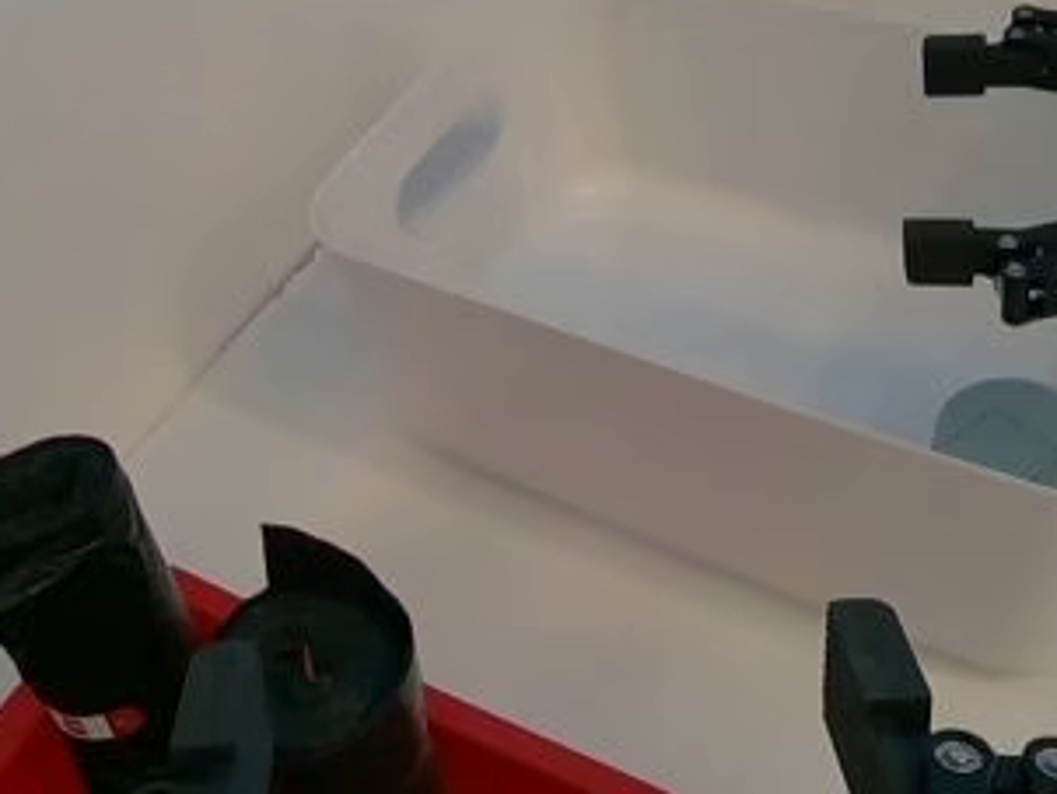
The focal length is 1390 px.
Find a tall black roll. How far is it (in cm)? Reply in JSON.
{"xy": [43, 529], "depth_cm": 34.4}
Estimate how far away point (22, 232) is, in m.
0.497
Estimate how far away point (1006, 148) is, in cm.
53.8
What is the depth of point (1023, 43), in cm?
40.4
